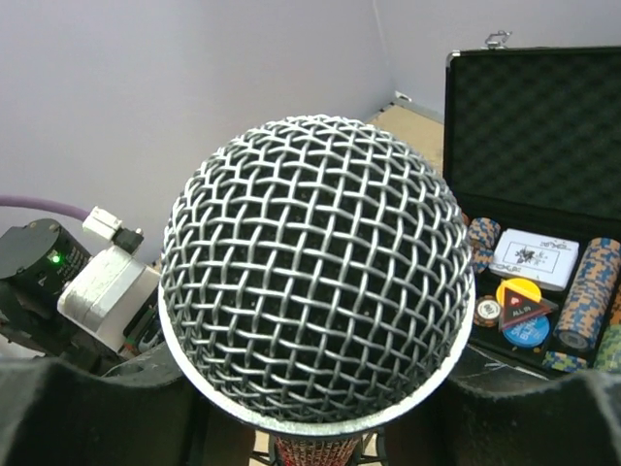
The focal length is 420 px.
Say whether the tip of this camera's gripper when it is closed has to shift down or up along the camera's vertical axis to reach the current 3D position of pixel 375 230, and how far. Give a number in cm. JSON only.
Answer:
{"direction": "up", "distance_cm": 2.9}

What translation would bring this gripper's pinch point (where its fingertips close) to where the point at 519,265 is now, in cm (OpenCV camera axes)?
(26.3, 1.3, 37.6)

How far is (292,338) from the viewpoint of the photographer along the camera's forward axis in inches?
2.60

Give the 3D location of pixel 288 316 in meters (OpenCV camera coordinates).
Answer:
(-0.003, 0.013, 0.066)

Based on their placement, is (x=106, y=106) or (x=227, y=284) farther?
(x=106, y=106)

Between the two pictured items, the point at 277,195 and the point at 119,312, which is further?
the point at 119,312

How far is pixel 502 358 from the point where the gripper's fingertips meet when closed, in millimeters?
380

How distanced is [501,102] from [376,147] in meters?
0.533

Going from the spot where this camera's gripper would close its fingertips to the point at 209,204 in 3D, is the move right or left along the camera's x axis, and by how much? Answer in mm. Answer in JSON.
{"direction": "left", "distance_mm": 20}

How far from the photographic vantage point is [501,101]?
0.530 metres

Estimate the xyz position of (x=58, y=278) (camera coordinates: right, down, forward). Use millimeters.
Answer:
(-176, 32, 297)

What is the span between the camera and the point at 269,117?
0.877m

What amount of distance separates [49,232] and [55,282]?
0.121ft

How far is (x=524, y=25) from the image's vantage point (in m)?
0.577

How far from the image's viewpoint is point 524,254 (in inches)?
20.85

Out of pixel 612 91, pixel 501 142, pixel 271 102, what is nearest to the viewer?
pixel 612 91

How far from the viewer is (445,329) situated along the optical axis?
7.6 cm

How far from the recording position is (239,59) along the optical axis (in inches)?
31.19

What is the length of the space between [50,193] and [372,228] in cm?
83.3

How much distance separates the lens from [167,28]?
28.10 inches

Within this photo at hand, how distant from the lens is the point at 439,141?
79.1 centimetres

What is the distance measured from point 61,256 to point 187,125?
0.560 meters

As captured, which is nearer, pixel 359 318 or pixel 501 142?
pixel 359 318

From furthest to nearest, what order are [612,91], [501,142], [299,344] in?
1. [501,142]
2. [612,91]
3. [299,344]

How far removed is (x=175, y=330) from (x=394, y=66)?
95.7 cm

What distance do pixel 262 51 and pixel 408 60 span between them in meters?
0.301

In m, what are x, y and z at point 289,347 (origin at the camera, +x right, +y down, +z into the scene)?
(-0.003, 0.018, 0.066)
